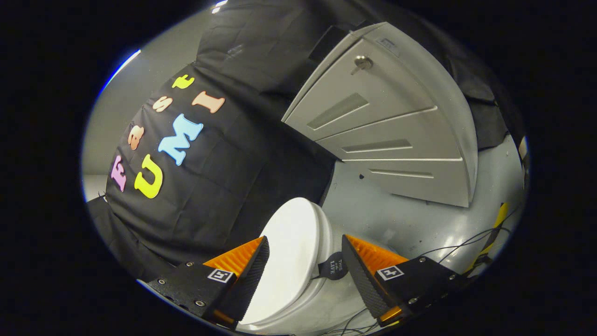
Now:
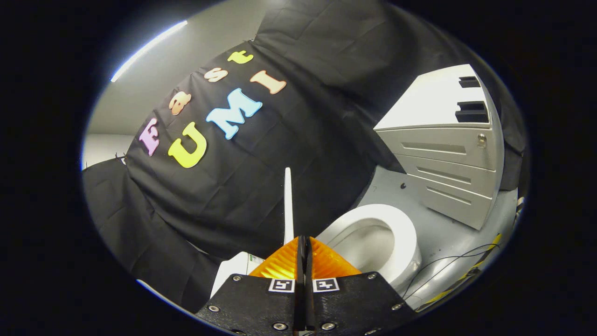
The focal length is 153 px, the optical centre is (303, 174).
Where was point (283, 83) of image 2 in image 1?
[222, 100]
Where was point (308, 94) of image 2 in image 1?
[245, 105]
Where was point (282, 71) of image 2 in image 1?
[221, 88]
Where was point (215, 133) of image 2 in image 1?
[168, 162]
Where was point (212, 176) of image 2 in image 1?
[173, 202]
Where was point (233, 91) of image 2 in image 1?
[177, 117]
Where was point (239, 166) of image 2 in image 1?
[193, 188]
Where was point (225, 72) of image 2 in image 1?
[170, 99]
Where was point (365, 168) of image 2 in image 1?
[323, 167]
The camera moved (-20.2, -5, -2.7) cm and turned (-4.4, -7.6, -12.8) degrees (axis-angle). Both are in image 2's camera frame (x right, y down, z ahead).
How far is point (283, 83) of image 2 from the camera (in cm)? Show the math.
Match in image 1: (222, 100)
Lens distortion: too large to triangulate
Depth by eye: about 102.4 cm
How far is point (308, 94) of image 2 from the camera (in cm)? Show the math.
Match in image 1: (245, 105)
Lens distortion: too large to triangulate
Depth by eye: about 105.4 cm
